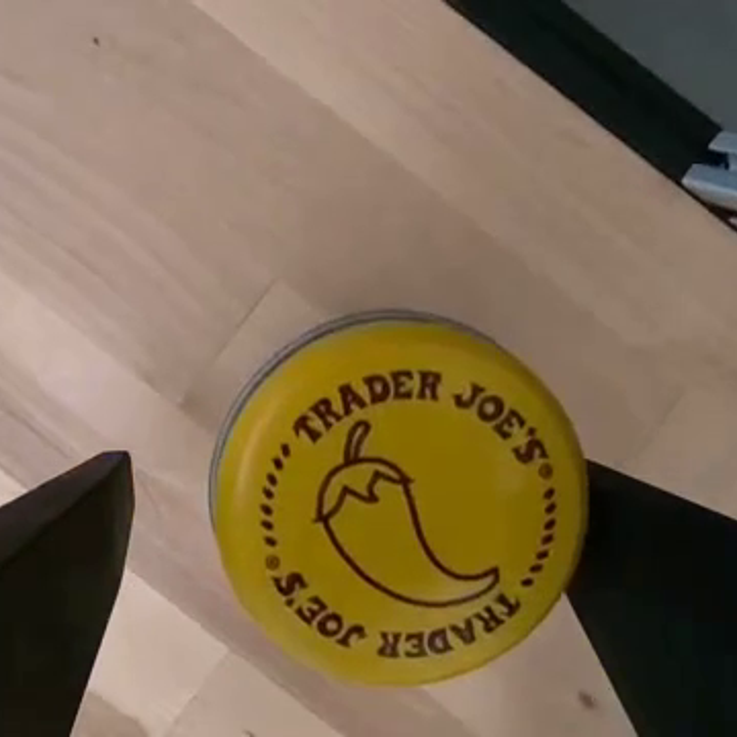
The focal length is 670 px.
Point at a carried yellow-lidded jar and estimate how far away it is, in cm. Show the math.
Location: (400, 508)
Opposite edges: (264, 367), (528, 631)
Size in the image = √((528 - 264)² + (631 - 367)²) = 373 px
Physical size ≈ 4.9 cm
Depth = focal length × physical size / size in the image = 670 × 4.9 / 373 = 8.8 cm
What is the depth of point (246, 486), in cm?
8.4
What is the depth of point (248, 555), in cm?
8.5
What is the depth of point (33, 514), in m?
0.080
